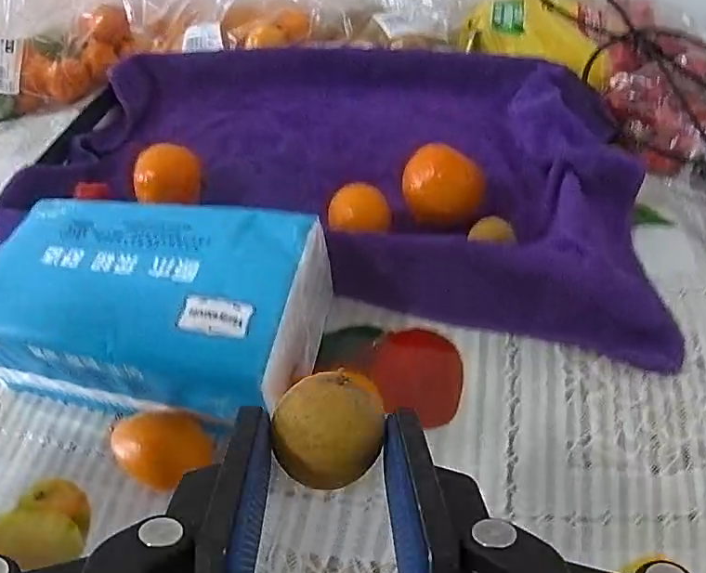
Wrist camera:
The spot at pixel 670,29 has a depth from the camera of 37.6 centimeters.
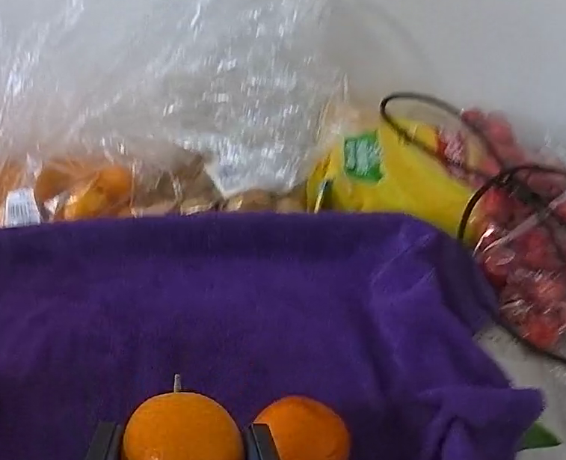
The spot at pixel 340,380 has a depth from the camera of 22.6 centimeters.
